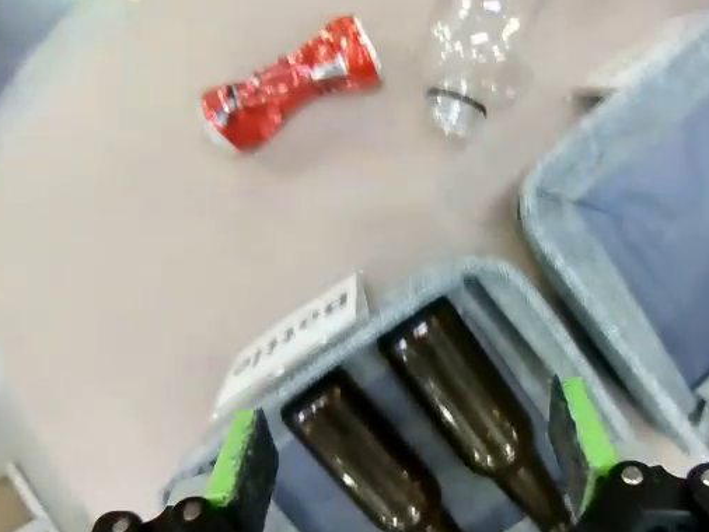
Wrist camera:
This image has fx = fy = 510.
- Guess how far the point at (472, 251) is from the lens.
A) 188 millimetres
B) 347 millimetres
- B) 347 millimetres
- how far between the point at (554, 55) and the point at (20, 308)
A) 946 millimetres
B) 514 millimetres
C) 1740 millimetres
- B) 514 millimetres
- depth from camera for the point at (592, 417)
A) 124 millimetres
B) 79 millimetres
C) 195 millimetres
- A) 124 millimetres
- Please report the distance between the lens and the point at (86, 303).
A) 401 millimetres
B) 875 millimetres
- A) 401 millimetres
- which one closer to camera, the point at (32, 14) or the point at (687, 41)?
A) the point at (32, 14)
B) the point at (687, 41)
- B) the point at (687, 41)
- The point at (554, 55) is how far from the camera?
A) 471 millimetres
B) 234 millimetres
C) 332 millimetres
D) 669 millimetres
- C) 332 millimetres
